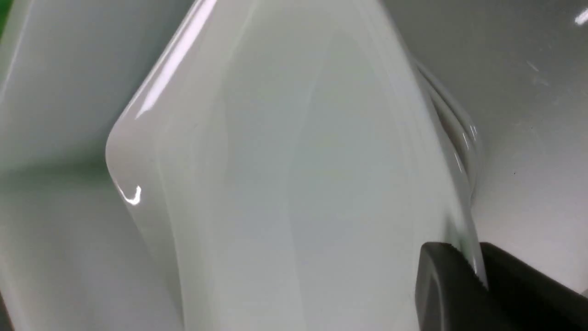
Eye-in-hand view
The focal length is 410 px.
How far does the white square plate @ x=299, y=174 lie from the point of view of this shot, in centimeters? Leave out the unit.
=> 25.4
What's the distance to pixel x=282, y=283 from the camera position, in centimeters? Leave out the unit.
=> 26.4
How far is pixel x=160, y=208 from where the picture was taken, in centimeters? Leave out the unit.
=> 33.9
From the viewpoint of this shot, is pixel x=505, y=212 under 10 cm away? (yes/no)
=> No.
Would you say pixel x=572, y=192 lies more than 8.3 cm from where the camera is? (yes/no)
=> Yes.
